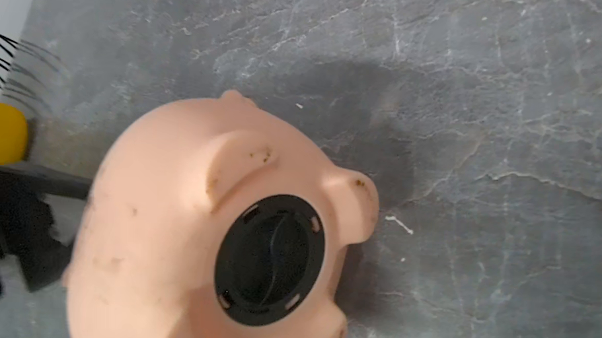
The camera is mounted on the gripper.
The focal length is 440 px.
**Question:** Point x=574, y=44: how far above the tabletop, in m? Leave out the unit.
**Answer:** 0.000

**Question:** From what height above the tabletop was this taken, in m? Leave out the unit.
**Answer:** 0.174

